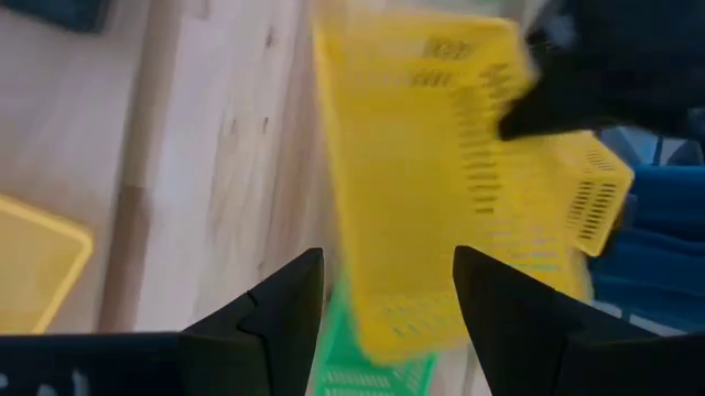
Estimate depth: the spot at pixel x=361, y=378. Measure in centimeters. 36.6 centimeters
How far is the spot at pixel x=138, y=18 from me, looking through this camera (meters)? 0.249 meters
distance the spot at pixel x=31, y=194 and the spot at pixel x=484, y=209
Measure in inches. 11.6 inches
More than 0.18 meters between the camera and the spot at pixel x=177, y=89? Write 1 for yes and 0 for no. 1
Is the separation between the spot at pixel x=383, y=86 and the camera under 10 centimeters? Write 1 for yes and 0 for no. 0
